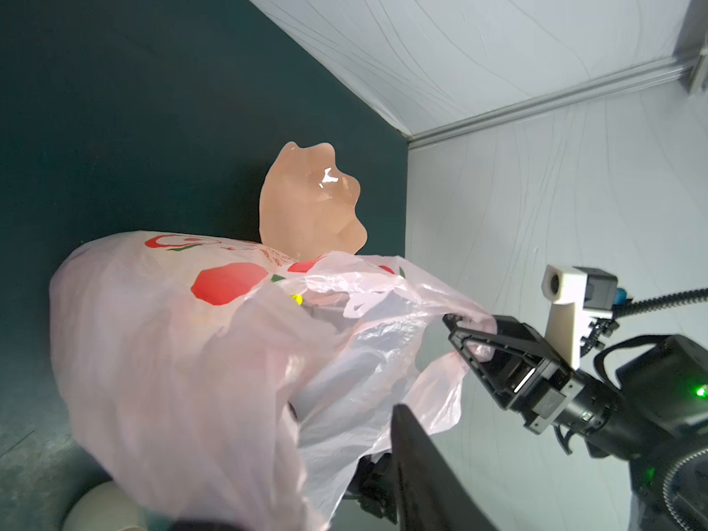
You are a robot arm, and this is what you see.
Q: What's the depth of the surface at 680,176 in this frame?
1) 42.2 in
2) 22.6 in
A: 2)
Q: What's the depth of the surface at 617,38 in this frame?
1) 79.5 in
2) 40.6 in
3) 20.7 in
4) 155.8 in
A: 3)
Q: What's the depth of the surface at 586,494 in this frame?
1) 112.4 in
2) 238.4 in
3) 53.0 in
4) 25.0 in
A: 4)
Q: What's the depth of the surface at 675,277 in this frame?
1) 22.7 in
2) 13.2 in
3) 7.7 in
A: 1)
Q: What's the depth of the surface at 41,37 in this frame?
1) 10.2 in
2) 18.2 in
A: 1)
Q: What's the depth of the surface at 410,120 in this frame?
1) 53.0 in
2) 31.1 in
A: 2)
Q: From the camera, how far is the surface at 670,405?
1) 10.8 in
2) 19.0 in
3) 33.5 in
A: 1)
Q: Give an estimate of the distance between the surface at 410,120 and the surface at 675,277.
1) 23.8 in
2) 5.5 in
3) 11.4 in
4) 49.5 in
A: 1)
